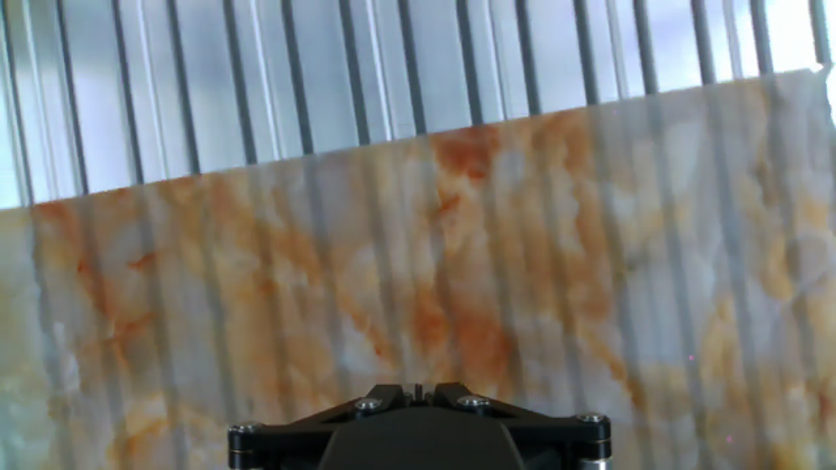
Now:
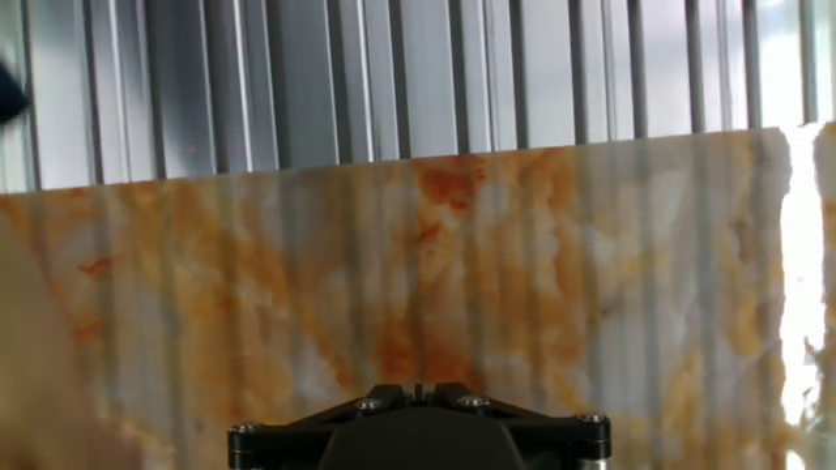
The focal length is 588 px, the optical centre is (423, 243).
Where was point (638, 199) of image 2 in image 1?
[654, 153]
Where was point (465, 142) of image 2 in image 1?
[478, 114]
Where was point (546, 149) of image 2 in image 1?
[558, 113]
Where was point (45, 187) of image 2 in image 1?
[91, 190]
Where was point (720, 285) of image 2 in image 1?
[745, 231]
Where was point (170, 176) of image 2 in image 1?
[204, 171]
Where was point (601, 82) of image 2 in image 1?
[607, 43]
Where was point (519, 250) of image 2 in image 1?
[540, 213]
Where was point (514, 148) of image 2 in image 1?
[526, 114]
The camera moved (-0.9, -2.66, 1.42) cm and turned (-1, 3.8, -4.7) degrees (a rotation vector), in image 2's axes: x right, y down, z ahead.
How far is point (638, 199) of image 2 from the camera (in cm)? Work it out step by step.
Same point in image 1: (654, 153)
Lens distortion: small
Corrected for the turn = (654, 153) rotated by (1, -3.8, 4.7) degrees = (617, 162)
Parallax in y = 162 - 199 = -37 px
Pixels from centre = 162 - 243 = -81 px
Depth = (focal length * move down - pixels from centre * move ahead) / parallax = (588 * (-2.66) - (-81) * 1.42) / (-37) = (-1564.08 - (-115.02)) / (-37) = -1449.06 / (-37) = 39.2 cm
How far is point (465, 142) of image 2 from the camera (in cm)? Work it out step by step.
Same point in image 1: (478, 114)
Lens distortion: small
Corrected for the turn = (478, 114) rotated by (1, -3.8, 4.7) degrees = (450, 107)
Parallax in y = 107 - 142 = -35 px
Pixels from centre = 107 - 243 = -136 px
Depth = (focal length * move down - pixels from centre * move ahead) / parallax = (588 * (-2.66) - (-136) * 1.42) / (-35) = (-1564.08 - (-193.12)) / (-35) = -1370.96 / (-35) = 39.2 cm
